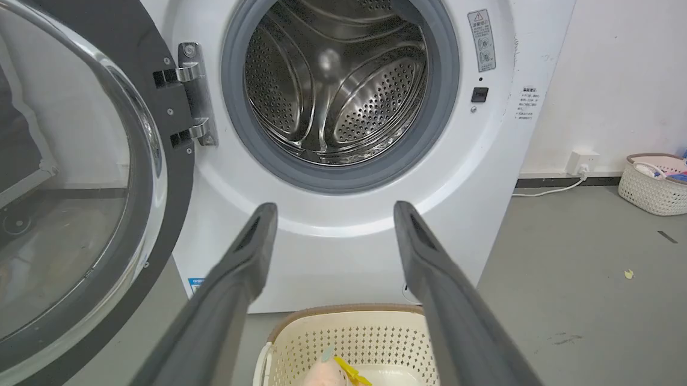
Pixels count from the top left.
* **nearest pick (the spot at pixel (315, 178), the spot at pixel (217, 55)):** the spot at pixel (217, 55)
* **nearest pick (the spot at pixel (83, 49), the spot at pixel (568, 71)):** the spot at pixel (83, 49)
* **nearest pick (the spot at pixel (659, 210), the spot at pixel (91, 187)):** the spot at pixel (91, 187)
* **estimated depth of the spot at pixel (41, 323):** 26.2 centimeters
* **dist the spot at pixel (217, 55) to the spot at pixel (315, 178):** 22.5 centimeters
